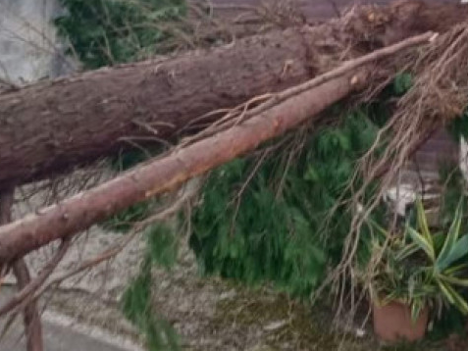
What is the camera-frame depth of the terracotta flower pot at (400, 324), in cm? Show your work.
Opposite edges: (372, 321), (428, 321)
True span parallel to the image plane ≈ 28.1 cm
Apparent span = 428 - 372 = 56 px
Focal length ≈ 1080 px
Depth = focal length × true span / apparent span = 1080 × 28.1 / 56 = 541.9 cm
